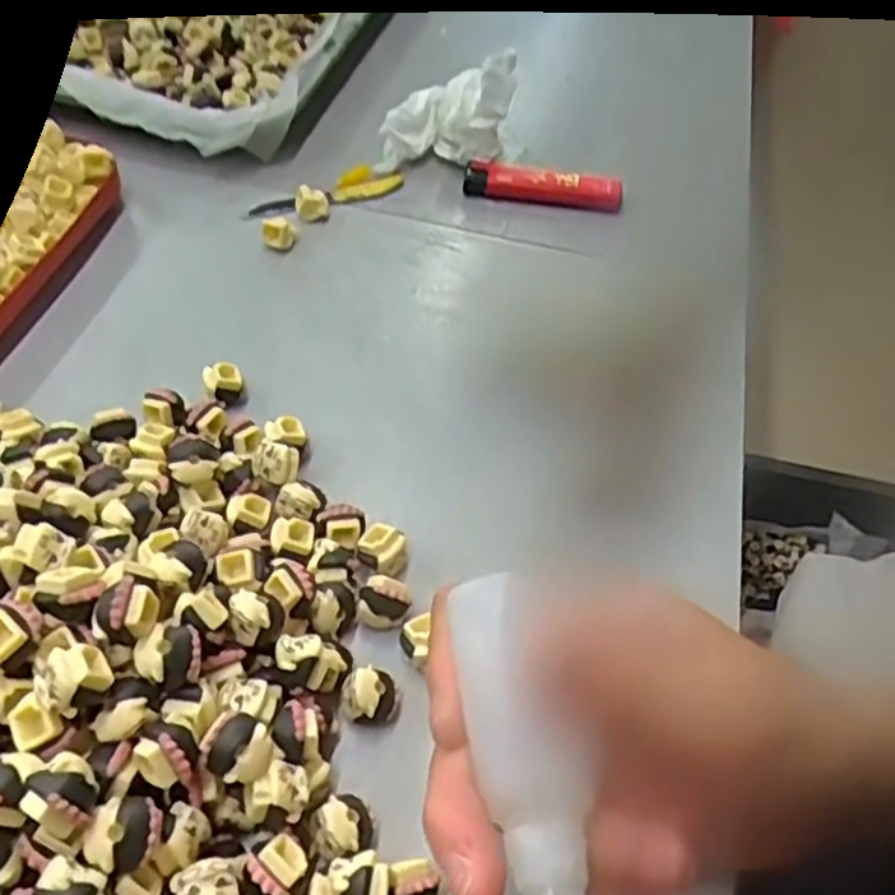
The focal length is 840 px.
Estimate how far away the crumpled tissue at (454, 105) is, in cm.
43.6
